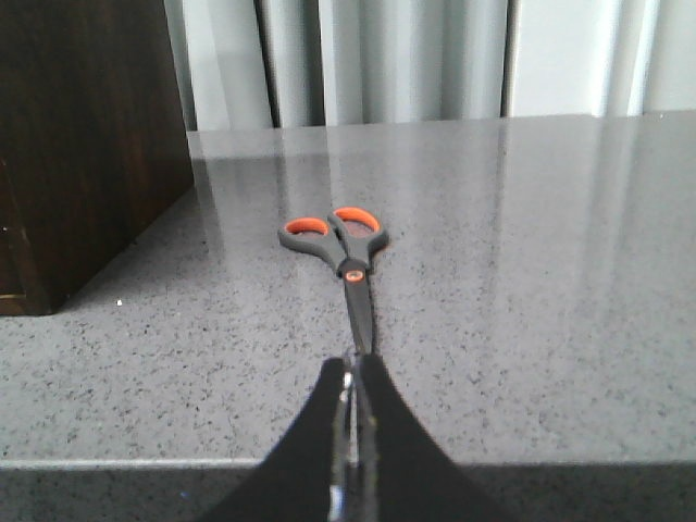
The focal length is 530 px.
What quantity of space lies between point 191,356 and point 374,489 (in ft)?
0.74

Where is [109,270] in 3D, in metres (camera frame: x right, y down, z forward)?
(-0.168, 0.014, 0.372)

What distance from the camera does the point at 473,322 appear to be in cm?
29.2

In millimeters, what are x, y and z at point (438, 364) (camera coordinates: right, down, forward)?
(42, 56, 260)

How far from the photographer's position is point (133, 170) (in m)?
0.41

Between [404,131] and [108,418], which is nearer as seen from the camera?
[108,418]

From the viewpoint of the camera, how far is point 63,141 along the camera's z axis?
0.33 metres

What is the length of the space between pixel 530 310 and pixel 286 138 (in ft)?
1.60

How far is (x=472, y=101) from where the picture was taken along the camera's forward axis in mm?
745

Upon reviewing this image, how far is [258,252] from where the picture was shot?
389 mm

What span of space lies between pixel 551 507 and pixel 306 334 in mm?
142

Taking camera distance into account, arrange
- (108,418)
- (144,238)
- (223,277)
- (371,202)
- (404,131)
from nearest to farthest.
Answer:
(108,418), (223,277), (144,238), (371,202), (404,131)

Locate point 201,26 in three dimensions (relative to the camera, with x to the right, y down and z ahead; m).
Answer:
(-0.195, -0.290, 0.697)

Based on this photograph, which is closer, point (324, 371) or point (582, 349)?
point (324, 371)

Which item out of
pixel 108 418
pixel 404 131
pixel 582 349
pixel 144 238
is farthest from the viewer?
pixel 404 131

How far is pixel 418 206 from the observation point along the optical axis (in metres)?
0.46

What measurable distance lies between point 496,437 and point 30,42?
1.043 ft

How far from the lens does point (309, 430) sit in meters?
0.08

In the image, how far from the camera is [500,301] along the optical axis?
311 mm

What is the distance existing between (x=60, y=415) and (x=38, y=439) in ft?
0.05

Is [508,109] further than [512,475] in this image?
Yes

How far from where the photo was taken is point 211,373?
264mm

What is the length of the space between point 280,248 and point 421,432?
32.0 cm
